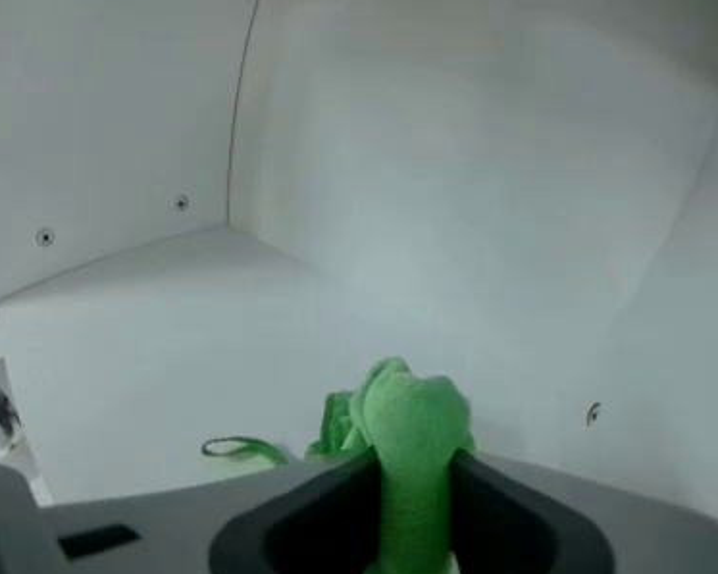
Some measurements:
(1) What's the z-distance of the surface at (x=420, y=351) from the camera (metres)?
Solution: Approximately 0.216 metres.
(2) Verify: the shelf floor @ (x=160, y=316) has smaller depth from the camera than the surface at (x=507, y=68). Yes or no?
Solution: no
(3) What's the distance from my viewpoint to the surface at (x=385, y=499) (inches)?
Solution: Roughly 3.5 inches from the viewpoint.
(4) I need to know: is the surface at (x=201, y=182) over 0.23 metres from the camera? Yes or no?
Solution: yes
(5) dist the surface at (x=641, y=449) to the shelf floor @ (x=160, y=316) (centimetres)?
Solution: approx 29.0 centimetres
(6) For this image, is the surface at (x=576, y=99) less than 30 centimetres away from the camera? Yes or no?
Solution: yes
